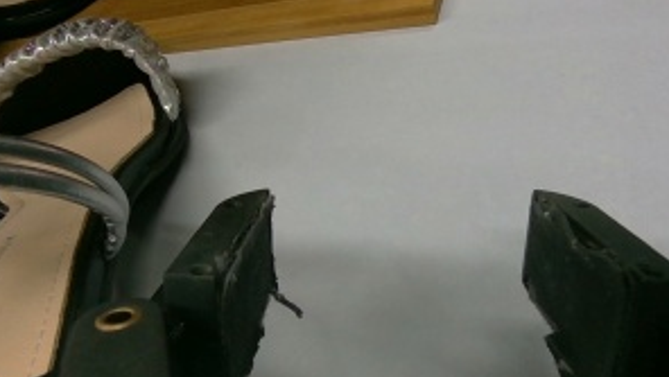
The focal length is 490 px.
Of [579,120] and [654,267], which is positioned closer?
[654,267]

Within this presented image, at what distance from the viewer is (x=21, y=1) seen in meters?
0.340

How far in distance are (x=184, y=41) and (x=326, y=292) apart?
17.2 centimetres

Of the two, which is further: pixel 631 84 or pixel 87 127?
pixel 87 127

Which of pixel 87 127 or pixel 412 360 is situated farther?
pixel 87 127

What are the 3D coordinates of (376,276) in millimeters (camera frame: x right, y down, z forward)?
(12, 25, 140)

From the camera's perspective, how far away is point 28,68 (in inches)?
7.63

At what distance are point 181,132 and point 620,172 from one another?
0.526 ft

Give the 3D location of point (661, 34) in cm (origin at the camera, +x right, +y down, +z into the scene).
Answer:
(11.2, -5.3, 16.3)

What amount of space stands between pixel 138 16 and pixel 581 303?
29.7cm

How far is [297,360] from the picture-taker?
0.431ft

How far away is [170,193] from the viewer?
0.633ft

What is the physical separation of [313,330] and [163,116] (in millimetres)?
113

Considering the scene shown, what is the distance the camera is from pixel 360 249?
0.483 ft

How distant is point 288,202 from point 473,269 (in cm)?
6.8

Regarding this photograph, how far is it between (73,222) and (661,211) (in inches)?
6.06

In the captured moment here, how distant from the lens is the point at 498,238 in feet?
0.442

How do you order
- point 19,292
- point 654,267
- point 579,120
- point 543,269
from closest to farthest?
point 654,267 < point 543,269 < point 19,292 < point 579,120

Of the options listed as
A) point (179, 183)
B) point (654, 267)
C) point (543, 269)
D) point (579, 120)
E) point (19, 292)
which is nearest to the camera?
point (654, 267)

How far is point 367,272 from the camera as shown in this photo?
0.464 feet

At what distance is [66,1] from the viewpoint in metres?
0.329

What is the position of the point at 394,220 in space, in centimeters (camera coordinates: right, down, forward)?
(1.8, 1.0, 15.0)

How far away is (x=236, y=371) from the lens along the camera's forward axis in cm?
7.5
